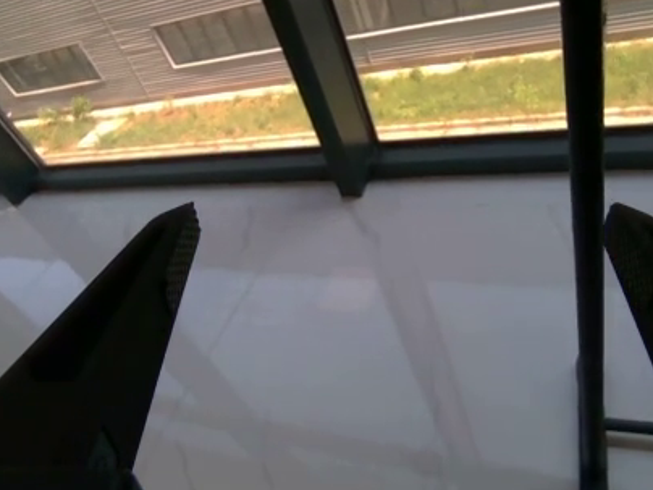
From the camera's point of view, which is nearer: the point at (13,125) or the point at (282,479)? It's the point at (282,479).
Check whether the distance from the camera to the point at (480,254) exceeds 20 cm. Yep
Need the closer of the point at (361,280) and the point at (330,191) to the camera. The point at (361,280), I think.
What's the camera's distance to the point at (306,400)? It's 37.9 cm away.
What's the range from the camera to the point at (267,489)? The depth is 34.3 cm.
How far from the point at (330,191) is the point at (267,489)? Around 29.3 cm, point to point.
